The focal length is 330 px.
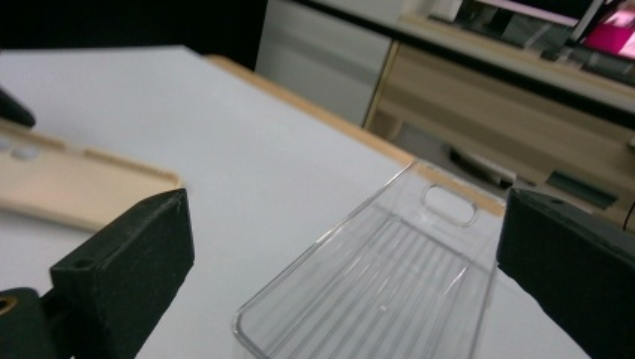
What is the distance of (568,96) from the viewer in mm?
909

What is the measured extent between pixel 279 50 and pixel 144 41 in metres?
0.677

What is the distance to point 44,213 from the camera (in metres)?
0.243

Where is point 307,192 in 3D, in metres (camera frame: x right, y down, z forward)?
(-0.009, 0.014, 0.363)

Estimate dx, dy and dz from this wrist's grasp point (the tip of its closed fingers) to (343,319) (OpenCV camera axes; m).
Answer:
(0.011, 0.095, 0.127)

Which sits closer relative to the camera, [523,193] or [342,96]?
[523,193]

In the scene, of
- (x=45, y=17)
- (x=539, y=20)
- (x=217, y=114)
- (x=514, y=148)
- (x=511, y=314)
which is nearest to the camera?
(x=511, y=314)

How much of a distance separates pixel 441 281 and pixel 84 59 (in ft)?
1.933

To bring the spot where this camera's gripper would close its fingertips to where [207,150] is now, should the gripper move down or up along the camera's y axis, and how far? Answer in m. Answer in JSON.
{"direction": "up", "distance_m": 0.043}

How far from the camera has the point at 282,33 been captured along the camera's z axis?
1.736 meters

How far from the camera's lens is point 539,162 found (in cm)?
127.2

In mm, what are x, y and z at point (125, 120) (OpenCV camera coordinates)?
(-230, -72, 389)

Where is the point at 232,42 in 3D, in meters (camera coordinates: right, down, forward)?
(-0.401, -0.663, 1.561)

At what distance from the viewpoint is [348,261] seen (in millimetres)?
290

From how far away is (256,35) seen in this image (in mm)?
1542

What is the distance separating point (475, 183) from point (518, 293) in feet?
5.677

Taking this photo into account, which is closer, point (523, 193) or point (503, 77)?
point (523, 193)

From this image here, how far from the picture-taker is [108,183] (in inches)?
11.19

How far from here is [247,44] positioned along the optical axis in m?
1.570

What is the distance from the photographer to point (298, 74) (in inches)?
69.51

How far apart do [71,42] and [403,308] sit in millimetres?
1465

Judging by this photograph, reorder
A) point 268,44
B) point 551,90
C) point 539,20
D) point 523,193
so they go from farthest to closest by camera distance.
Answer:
point 268,44, point 539,20, point 551,90, point 523,193

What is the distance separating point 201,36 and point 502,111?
4.468 ft

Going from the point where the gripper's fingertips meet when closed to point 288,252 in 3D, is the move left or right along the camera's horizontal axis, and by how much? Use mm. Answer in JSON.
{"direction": "left", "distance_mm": 33}

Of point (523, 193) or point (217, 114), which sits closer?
point (523, 193)

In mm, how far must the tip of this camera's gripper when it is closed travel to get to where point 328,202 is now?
246

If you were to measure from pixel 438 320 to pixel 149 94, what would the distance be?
45.5cm
